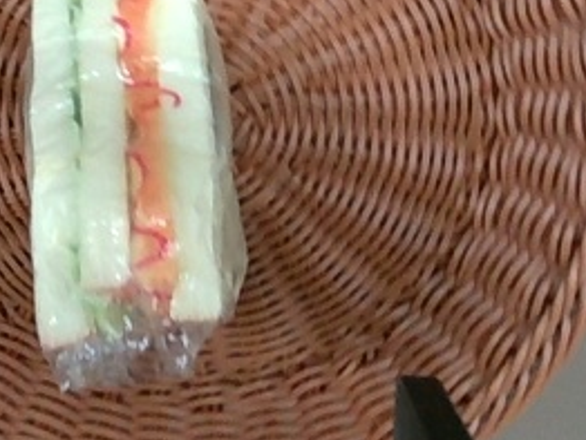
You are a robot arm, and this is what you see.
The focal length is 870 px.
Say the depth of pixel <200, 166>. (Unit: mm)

approximately 226 mm

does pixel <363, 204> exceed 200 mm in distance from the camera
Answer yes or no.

yes

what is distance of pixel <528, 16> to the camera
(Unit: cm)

approximately 29.0 cm

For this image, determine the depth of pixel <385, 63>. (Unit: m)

approximately 0.306 m

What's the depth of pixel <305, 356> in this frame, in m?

approximately 0.346 m

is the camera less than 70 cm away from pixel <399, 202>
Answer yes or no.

yes

